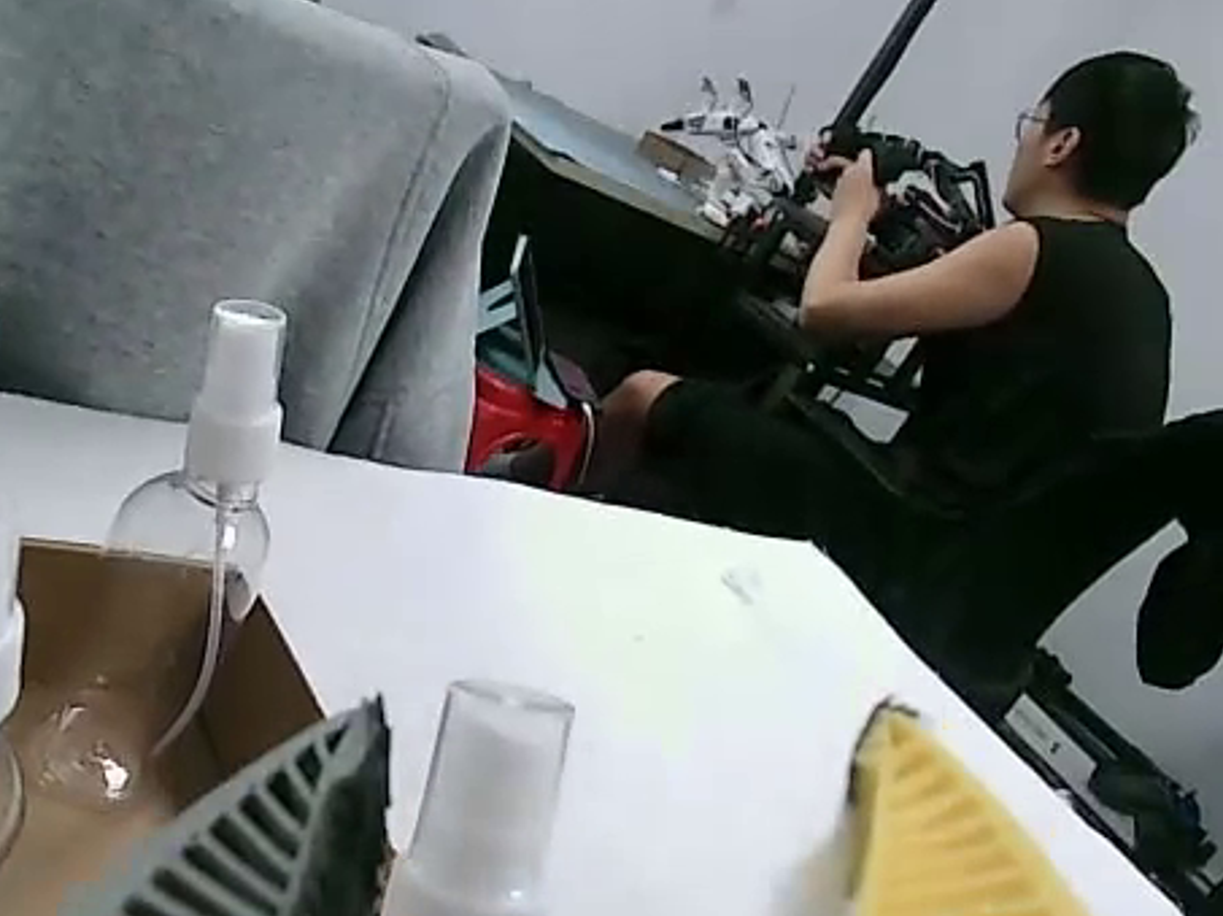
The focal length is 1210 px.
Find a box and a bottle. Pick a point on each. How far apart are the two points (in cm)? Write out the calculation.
Box: at (257, 706), depth ≈ 34.9 cm
Bottle: at (193, 517), depth ≈ 30.4 cm
Gap in the image plane ≈ 5.6 cm
Depth gap = 34.9 − 30.4 = 4.5 cm
Distance = √(gap in the image plane² + depth gap²) = √(5.6² + 4.5²) = 7.2 cm
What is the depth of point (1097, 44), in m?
2.148
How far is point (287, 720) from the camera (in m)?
0.337
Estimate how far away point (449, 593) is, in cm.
51.7
